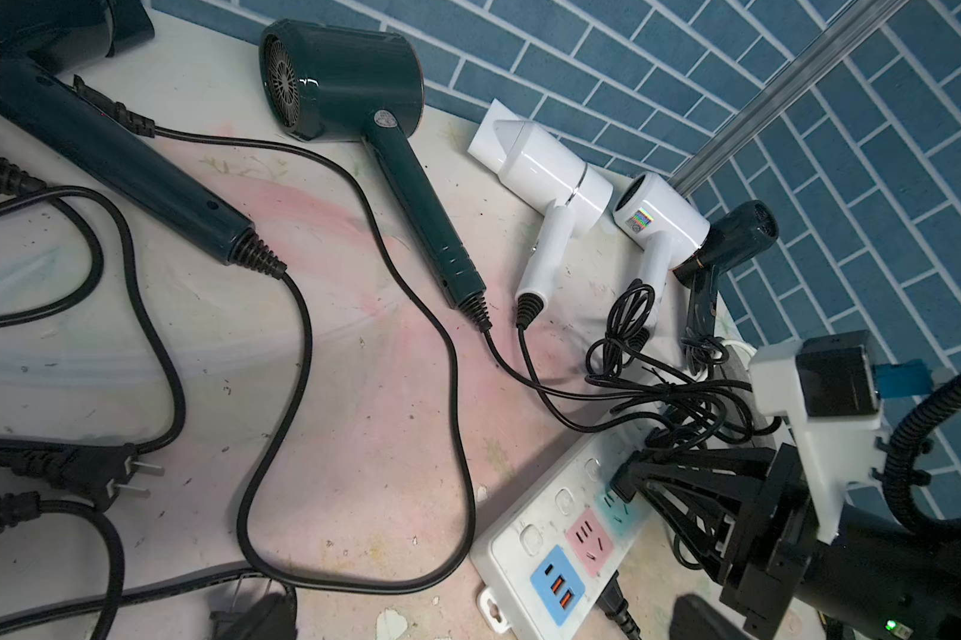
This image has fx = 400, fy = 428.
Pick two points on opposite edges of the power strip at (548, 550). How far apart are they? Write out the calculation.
Physical span ≈ 18.7 cm
Opposite edges: (498, 632), (627, 422)
Span in the image = √((627 − 498)² + (632 − 422)²) = 246 px
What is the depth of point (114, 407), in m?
0.204
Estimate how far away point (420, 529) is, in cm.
25.7
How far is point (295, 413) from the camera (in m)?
0.246
